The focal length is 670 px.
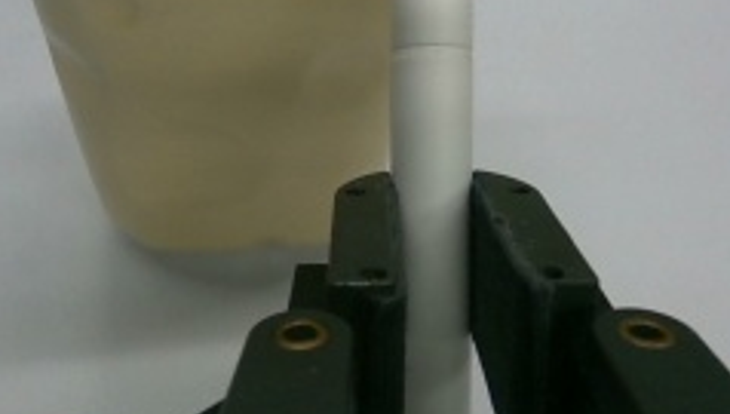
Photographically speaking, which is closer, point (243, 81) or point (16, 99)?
point (243, 81)

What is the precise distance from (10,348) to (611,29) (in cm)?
27.0

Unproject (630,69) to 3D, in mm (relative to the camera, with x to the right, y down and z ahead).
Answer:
(117, -61, 288)

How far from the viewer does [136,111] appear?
14.5 cm

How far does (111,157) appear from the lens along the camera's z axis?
160mm

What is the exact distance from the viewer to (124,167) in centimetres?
16.3

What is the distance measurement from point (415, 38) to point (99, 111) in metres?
0.082

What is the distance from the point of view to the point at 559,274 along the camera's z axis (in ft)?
0.256

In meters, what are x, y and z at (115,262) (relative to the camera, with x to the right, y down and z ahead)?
(-0.076, 0.017, 0.204)

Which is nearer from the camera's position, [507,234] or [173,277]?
[507,234]

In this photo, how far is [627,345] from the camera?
0.226 ft

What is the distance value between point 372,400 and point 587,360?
0.024 meters

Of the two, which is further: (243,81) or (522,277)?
(243,81)

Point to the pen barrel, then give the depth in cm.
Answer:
[434, 124], 9.8 cm

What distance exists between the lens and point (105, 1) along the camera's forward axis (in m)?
0.121

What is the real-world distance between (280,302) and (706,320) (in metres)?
0.143

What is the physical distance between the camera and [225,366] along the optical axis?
192 mm

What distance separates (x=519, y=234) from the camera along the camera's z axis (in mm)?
86
